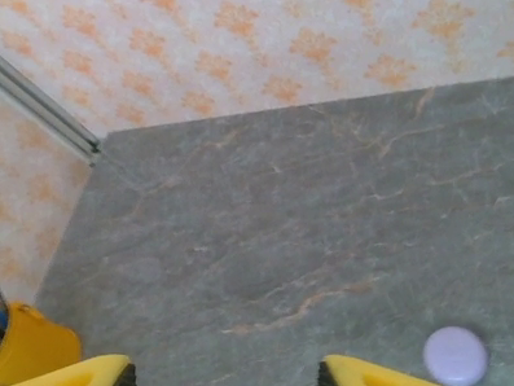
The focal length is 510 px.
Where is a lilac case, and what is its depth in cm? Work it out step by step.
Location: (453, 356)
Endpoints: (424, 357), (488, 357)
Size in pixels = 488 - 424 = 64 px
Actual size ≈ 5.0 cm
Depth = focal length * actual size / size in pixels = 510 * 5.0 / 64 = 39.8 cm
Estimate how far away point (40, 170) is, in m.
0.884
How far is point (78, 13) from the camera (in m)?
0.658
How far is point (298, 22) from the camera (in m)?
0.566
